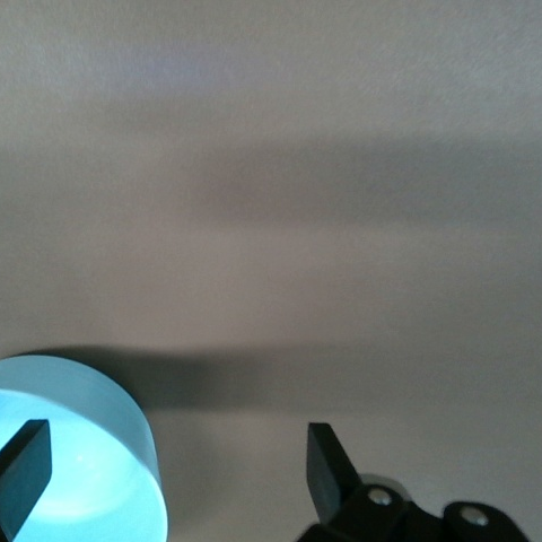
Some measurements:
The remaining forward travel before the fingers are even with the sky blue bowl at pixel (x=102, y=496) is 0.045 m.
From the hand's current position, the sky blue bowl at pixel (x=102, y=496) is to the left.
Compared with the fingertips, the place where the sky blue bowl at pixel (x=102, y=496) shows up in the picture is lower.
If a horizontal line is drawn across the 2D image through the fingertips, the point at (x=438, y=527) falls below it.
